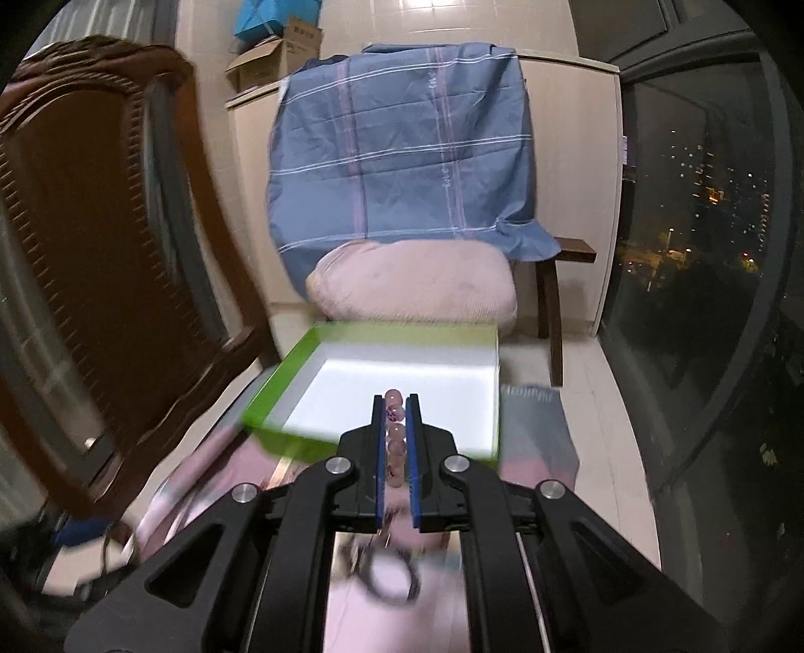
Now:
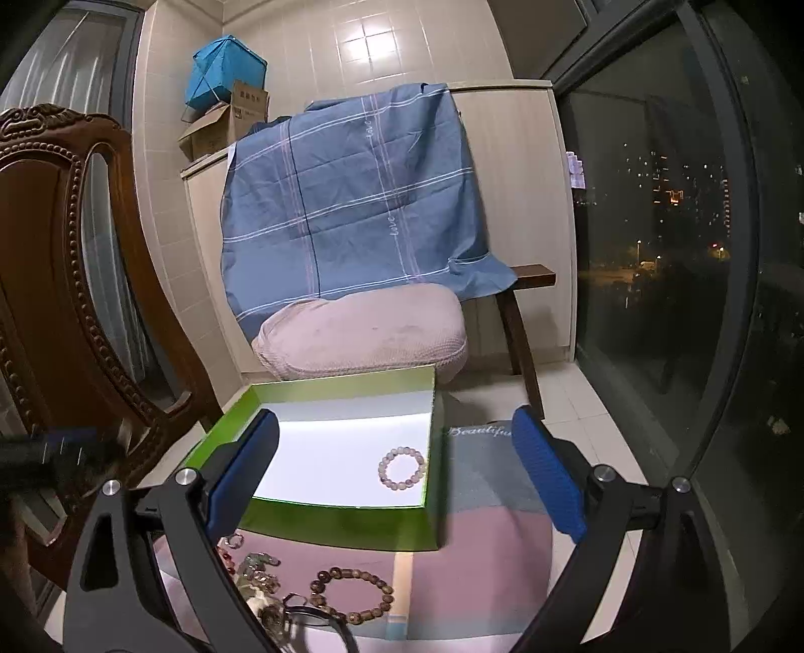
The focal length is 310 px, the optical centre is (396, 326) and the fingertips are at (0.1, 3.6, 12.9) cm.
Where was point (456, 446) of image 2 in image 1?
[506, 404]
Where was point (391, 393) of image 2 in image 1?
[457, 348]
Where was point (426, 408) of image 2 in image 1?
[490, 366]
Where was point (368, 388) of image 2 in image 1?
[435, 340]
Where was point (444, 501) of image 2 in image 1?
[500, 451]
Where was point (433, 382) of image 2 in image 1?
[497, 343]
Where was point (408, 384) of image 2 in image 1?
[473, 342]
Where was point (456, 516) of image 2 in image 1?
[506, 463]
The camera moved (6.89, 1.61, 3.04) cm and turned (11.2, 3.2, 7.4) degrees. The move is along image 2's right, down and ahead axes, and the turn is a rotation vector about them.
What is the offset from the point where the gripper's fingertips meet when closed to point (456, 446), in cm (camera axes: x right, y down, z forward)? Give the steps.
Same point in image 1: (506, 404)
Lens distortion: too large to triangulate
Depth ≈ 32.5 cm
Right of the camera ≈ 6.7 cm
Down from the camera ≈ 13.5 cm
From the fingertips = (right, down, depth) - fingertips = (6.7, 13.5, 32.5) - (0.1, 3.6, 12.9) = (6.6, 9.9, 19.6) cm
Is that point where the fingertips would close? no
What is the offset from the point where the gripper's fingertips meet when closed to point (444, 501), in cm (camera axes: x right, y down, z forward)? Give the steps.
Same point in image 1: (500, 451)
Lens distortion: too large to triangulate
Depth ≈ 25.8 cm
Right of the camera ≈ 4.5 cm
Down from the camera ≈ 16.5 cm
From the fingertips = (right, down, depth) - fingertips = (4.5, 16.5, 25.8) - (0.1, 3.6, 12.9) = (4.4, 12.9, 12.9) cm
Is that point where the fingertips would close? no
